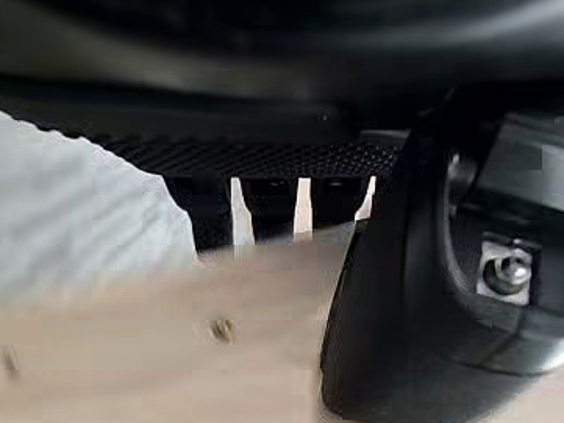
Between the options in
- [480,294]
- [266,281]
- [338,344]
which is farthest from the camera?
[266,281]

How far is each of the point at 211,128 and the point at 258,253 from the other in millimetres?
69

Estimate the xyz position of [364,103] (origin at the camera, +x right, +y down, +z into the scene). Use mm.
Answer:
(10, -13, 58)

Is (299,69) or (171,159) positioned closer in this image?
(299,69)

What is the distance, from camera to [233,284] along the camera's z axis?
0.133 m

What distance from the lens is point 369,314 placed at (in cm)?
6.3

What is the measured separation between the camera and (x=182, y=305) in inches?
5.50

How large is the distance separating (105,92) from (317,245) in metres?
0.075

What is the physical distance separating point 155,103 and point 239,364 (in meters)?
0.099

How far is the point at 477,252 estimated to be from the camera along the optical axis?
0.172ft

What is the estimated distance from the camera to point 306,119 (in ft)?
0.203

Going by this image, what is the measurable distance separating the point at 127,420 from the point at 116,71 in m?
0.141

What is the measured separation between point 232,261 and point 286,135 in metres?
0.073

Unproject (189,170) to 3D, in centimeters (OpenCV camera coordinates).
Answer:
(-1.7, -0.7, 9.2)

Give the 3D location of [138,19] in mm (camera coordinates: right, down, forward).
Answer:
(-15, -19, 52)

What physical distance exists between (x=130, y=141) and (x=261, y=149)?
0.020 m

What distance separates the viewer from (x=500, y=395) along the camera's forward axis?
56 millimetres

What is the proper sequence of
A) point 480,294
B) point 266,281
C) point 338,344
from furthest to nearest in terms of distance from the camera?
point 266,281 → point 338,344 → point 480,294

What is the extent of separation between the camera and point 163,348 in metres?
0.147

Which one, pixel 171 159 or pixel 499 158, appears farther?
pixel 171 159

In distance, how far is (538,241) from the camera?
0.173 feet

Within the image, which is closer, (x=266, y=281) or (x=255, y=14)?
(x=255, y=14)

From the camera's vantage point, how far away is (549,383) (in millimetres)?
123
